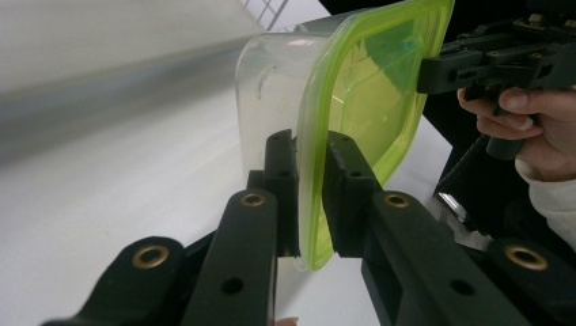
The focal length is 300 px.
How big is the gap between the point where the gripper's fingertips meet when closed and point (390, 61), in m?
0.108

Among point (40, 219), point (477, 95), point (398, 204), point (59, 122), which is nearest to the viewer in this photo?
point (398, 204)

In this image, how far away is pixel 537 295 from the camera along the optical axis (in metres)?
0.051

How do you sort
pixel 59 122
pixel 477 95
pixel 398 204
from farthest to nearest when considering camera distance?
pixel 477 95 > pixel 59 122 > pixel 398 204

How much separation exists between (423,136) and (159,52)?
40.3 cm

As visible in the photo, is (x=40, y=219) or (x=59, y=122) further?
(x=59, y=122)

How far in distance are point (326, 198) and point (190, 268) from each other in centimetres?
5.0

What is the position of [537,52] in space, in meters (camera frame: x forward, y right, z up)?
(0.188, 0.160, 0.071)

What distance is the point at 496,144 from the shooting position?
258 mm

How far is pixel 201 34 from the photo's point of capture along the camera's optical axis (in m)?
0.300

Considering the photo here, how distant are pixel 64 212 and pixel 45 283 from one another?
0.040m

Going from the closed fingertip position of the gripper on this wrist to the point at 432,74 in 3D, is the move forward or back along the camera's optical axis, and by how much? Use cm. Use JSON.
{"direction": "forward", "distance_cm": 8.1}

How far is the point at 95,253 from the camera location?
177mm

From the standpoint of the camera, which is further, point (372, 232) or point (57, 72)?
point (57, 72)

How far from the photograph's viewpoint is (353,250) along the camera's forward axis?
8.7 centimetres

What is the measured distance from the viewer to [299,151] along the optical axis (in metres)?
0.104

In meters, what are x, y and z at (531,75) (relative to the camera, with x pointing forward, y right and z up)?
(0.183, 0.152, 0.055)

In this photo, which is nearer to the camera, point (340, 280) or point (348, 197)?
point (348, 197)

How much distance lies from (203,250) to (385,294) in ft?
0.146

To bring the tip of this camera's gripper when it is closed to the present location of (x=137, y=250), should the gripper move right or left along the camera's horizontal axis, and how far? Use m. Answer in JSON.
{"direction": "left", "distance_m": 0.041}

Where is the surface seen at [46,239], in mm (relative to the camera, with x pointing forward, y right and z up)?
(168, -138, -44)

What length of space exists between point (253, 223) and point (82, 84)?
22.4 cm

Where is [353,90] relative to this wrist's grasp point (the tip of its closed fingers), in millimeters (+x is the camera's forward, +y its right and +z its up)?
(63, 29, 45)

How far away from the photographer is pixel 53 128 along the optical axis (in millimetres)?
198

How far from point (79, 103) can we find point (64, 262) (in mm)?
114

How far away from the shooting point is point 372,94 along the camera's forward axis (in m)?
0.188

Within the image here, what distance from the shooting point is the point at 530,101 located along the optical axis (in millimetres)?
197
